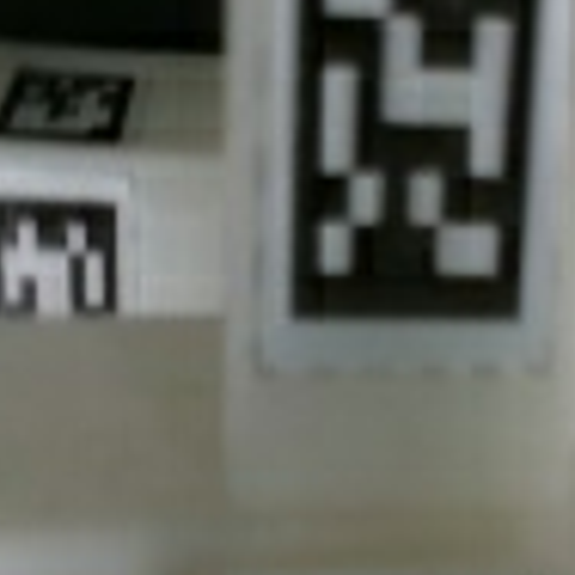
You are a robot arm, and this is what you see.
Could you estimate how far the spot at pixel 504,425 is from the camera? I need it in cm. Around 8.5 cm.
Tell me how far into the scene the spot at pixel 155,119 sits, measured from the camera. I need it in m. Around 0.164 m.
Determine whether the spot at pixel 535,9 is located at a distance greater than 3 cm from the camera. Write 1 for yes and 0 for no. 1
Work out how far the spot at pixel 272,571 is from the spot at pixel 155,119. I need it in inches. Around 3.4 in.
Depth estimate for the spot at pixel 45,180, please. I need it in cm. Around 15.5 cm.
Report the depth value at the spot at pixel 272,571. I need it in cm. Around 8.7 cm.
